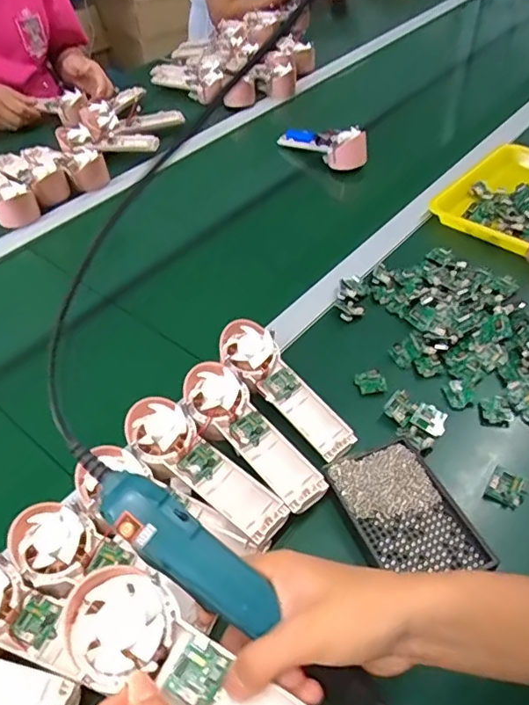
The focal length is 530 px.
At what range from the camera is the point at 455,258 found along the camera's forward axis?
700 mm

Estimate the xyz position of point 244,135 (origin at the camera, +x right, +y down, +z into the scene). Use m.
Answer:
(-0.040, -0.441, 1.089)

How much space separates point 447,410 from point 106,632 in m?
0.388

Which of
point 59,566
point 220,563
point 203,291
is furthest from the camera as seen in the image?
point 203,291

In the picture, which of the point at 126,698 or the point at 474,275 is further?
the point at 474,275

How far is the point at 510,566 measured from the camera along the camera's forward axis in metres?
0.465

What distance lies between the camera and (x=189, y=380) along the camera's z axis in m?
0.544

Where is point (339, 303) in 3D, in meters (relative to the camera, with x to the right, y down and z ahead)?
(0.093, -0.060, 0.660)

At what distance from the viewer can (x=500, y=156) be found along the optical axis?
0.878 meters

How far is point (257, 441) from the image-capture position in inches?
20.11

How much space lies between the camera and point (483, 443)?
526mm

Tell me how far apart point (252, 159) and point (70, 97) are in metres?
0.370

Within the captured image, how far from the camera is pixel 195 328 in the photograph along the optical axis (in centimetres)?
129.0

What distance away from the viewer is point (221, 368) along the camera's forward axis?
0.546 m

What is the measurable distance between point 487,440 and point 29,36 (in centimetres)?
117.4

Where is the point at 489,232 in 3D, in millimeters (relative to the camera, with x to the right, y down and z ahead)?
(303, -161, 718)

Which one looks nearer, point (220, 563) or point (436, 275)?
point (220, 563)

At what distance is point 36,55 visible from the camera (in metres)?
1.132

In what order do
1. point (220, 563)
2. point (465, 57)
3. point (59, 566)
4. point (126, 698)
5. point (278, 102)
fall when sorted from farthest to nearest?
point (465, 57)
point (278, 102)
point (59, 566)
point (220, 563)
point (126, 698)

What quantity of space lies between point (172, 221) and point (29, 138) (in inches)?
12.54

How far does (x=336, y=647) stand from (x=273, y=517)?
16.5 cm

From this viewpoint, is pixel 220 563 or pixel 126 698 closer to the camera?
pixel 126 698

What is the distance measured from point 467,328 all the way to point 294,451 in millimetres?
248
